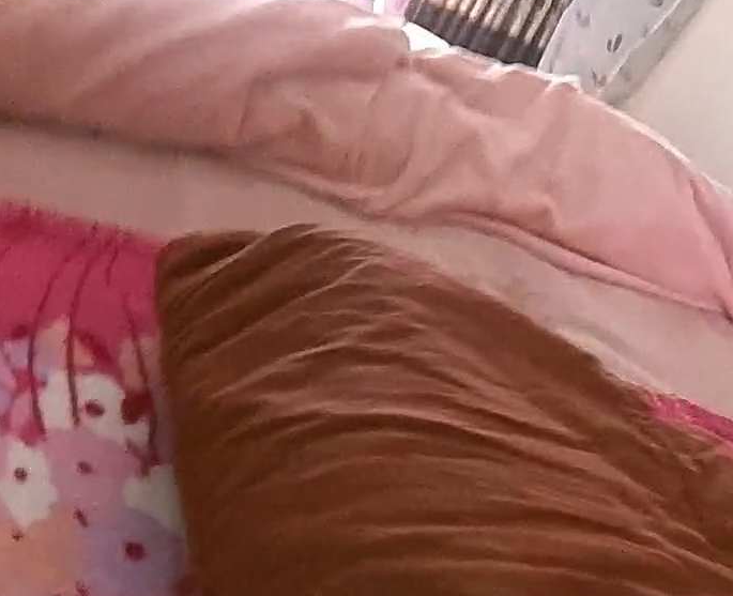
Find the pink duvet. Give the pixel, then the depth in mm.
(391,94), 801 mm
